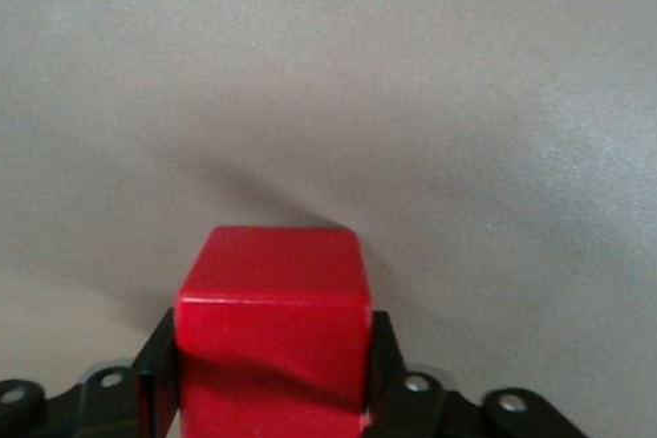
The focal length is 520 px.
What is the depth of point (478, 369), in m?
0.184
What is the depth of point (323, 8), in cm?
15.7
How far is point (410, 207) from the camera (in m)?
0.171
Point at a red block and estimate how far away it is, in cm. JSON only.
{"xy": [274, 300], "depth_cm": 12.5}
